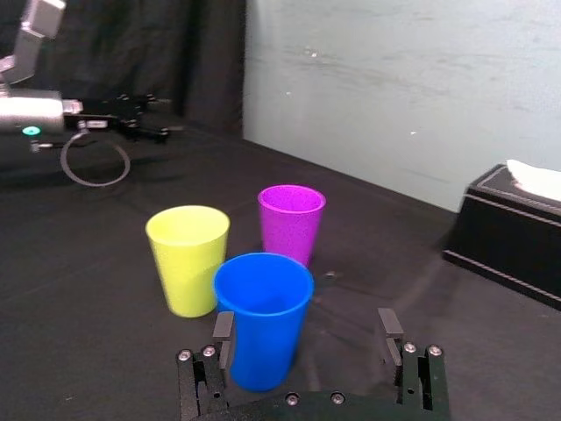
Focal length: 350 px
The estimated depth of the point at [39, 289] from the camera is 0.313 m.
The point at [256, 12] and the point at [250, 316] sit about 1.046 m from each other.
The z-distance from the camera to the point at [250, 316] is 0.193 m.
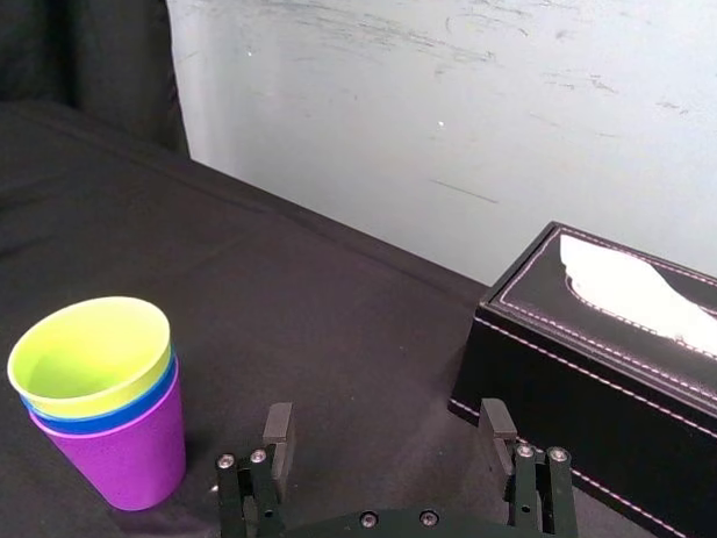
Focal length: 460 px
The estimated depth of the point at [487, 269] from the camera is 0.716 m.
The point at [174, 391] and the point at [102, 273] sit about 0.239 m from each other.
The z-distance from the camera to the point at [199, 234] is 0.464 m.
